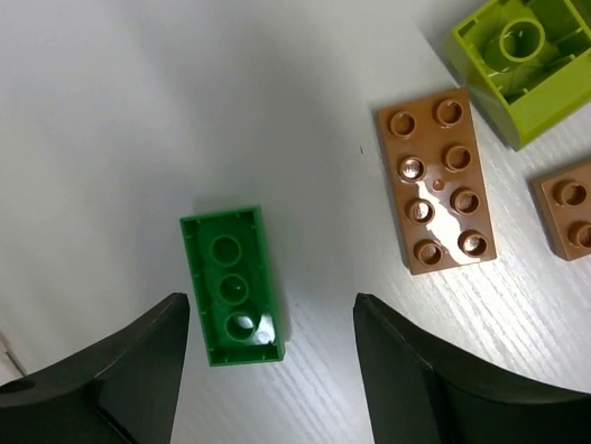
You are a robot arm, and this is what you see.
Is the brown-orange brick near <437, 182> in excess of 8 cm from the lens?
yes
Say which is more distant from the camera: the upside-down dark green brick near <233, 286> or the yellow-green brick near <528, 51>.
the upside-down dark green brick
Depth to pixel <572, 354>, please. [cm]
about 17.3 cm
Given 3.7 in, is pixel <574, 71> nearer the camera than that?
no
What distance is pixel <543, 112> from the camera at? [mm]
about 146 mm
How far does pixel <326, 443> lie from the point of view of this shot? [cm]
about 19.1 cm
